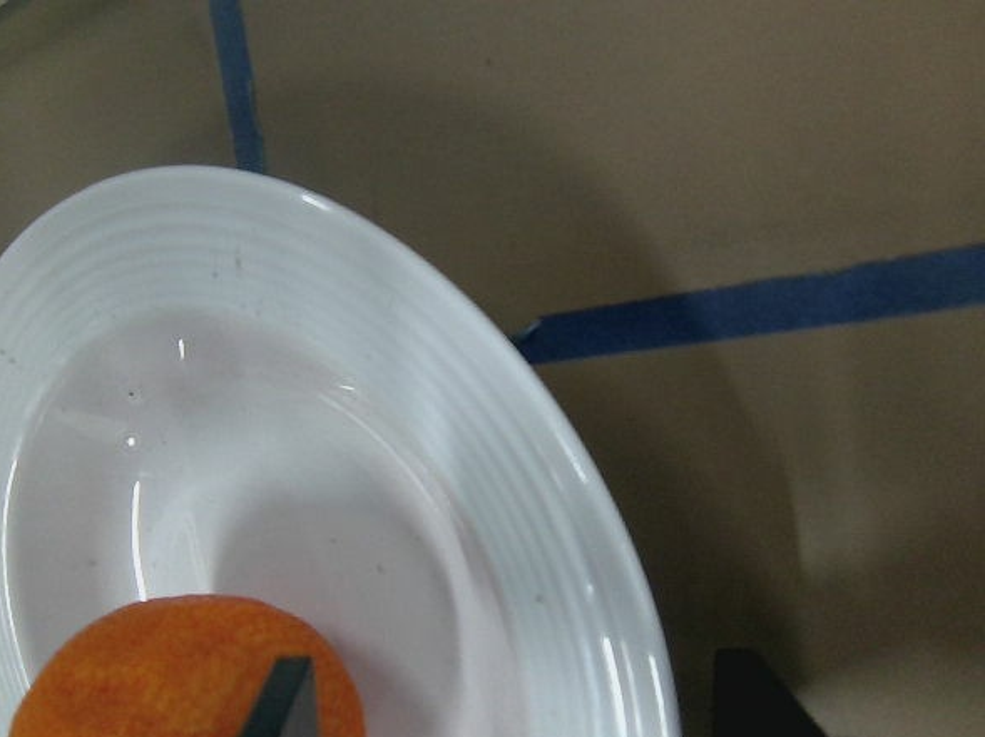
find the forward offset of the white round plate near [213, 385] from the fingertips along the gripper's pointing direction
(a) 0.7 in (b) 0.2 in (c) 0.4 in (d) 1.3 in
d
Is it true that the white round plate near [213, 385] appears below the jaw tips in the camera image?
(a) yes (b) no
b
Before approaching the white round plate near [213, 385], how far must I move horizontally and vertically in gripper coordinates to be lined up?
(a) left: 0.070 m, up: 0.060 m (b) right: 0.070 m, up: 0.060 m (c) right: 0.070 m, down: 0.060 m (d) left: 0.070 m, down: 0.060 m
a
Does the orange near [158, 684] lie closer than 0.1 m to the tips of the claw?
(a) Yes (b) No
a
